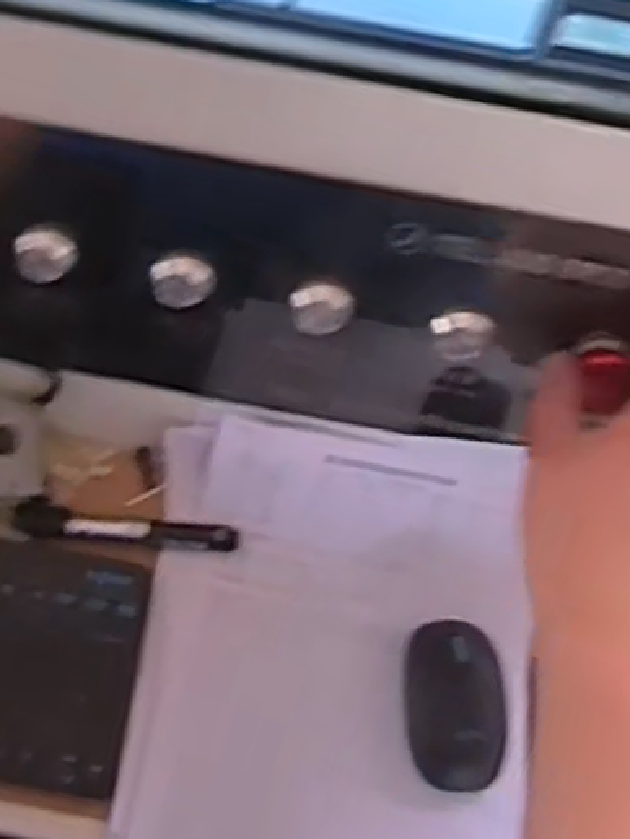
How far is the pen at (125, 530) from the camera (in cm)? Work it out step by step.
Opposite edges: (11, 515), (240, 534)
Real size parallel to the image plane ≈ 13.7 cm
Apparent size = sqrt((240 - 11)^2 + (534 - 515)^2) = 230 px
Focal length ≈ 1080 px
Distance from the camera = focal length * real size / apparent size = 1080 * 13.7 / 230 = 64.3 cm
